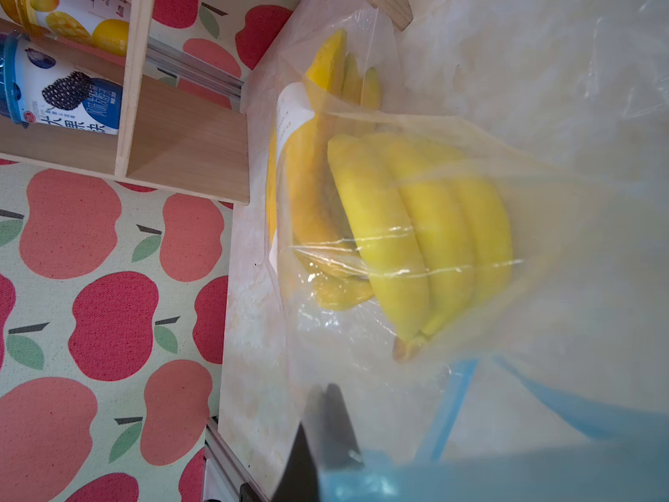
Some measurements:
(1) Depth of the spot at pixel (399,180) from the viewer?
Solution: around 0.155 metres
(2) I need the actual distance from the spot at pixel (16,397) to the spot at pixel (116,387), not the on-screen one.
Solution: around 0.133 metres
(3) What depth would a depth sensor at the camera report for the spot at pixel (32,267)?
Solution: around 0.454 metres
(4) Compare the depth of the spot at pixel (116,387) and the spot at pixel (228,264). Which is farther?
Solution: the spot at pixel (228,264)
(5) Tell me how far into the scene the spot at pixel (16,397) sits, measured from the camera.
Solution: around 0.435 metres
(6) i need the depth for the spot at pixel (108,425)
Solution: around 0.510 metres
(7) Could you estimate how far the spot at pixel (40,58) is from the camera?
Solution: around 0.290 metres
